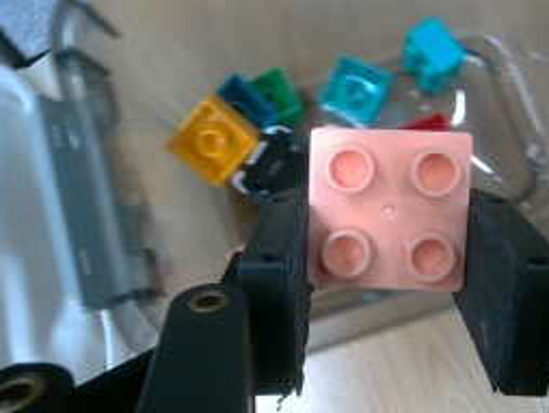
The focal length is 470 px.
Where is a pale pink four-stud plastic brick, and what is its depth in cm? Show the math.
Position in the image: (390, 178)
Edges: (385, 286), (391, 131)
Span in pixels = √((391 - 385)² + (286 - 131)²) = 155 px
Real span ≈ 3.4 cm
Distance = focal length × real span / span in pixels = 470 × 3.4 / 155 = 10.3 cm
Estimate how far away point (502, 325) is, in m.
0.08
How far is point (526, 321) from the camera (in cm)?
7.6
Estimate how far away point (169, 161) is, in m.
0.30
